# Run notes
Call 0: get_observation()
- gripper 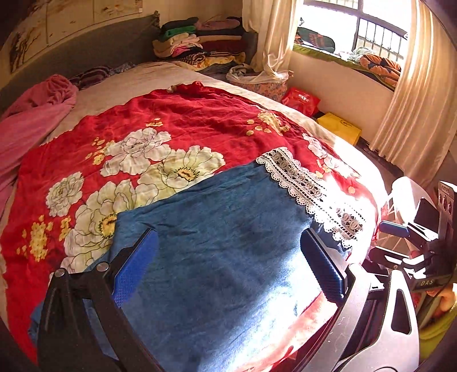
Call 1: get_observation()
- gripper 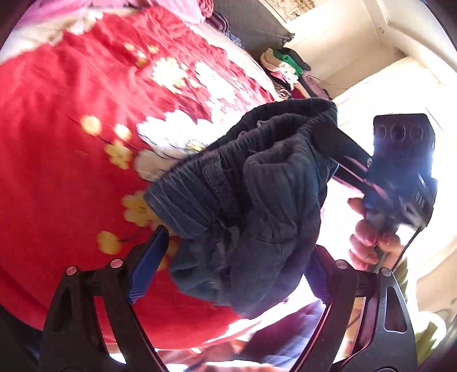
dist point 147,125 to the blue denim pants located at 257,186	13.0 cm.
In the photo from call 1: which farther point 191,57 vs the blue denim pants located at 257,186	Point 191,57.
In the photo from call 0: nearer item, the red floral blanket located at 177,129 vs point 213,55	The red floral blanket located at 177,129.
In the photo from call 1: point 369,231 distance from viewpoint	12.2 cm.
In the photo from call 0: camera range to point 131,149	32.0 cm.
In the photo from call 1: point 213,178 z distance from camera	10.8 cm.
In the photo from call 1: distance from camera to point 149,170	13.9 cm.
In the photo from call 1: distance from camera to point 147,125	15.4 cm.
